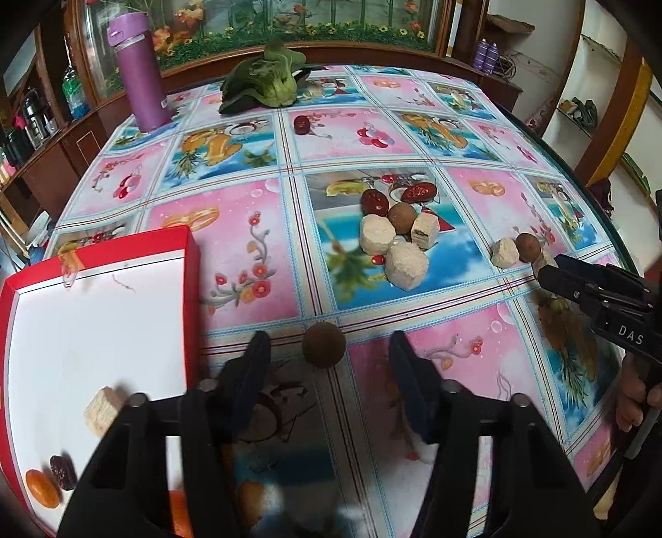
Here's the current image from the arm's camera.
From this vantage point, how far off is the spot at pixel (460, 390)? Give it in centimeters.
That's 7.2 centimetres.
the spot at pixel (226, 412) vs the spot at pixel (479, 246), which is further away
The spot at pixel (479, 246) is the more distant one.
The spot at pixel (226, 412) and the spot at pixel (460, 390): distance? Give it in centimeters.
About 7.8 centimetres apart.
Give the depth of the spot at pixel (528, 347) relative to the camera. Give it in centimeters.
About 13.4 centimetres from the camera.
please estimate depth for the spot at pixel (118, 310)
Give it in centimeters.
Depth: 13.1 centimetres.
